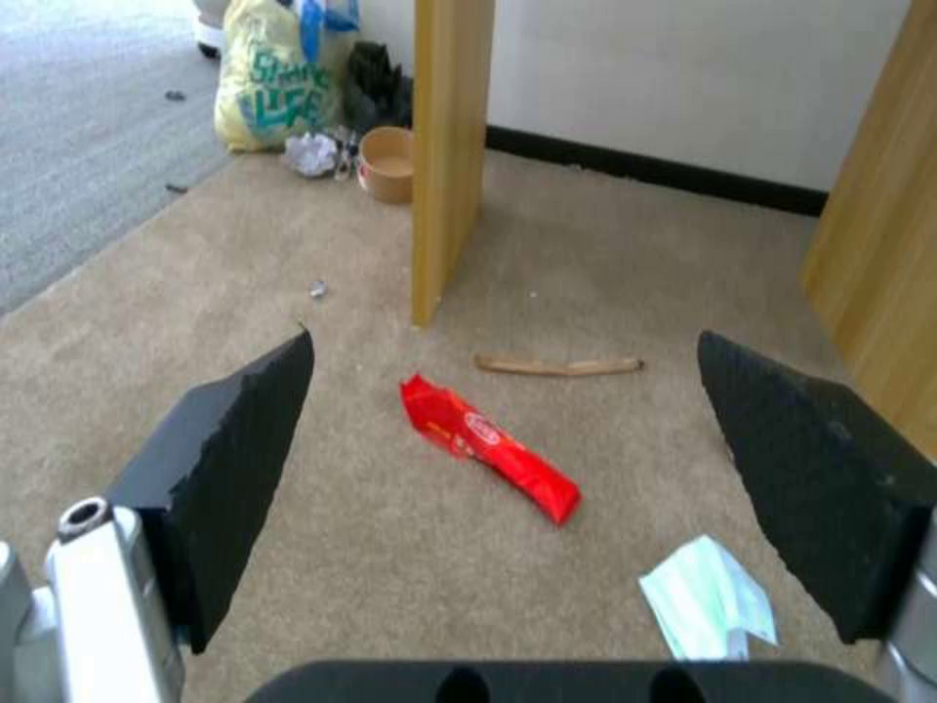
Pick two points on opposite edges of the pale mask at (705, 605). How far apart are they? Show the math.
Actual span ≈ 9.7 cm
Edge pixels: (660, 628), (756, 581)
Span in pixels = sqrt((756 - 660)^2 + (628 - 581)^2) = 107 px
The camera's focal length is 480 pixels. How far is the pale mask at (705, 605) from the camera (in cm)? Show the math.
Distance = focal length * actual span / span in pixels = 480 * 9.7 / 107 = 43.5 cm
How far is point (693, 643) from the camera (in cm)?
43.7
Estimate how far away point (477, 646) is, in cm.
44.4
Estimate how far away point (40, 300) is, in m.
0.714
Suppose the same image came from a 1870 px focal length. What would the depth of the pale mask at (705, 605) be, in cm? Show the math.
Distance = focal length * actual span / span in pixels = 1870 * 9.7 / 107 = 169.5 cm
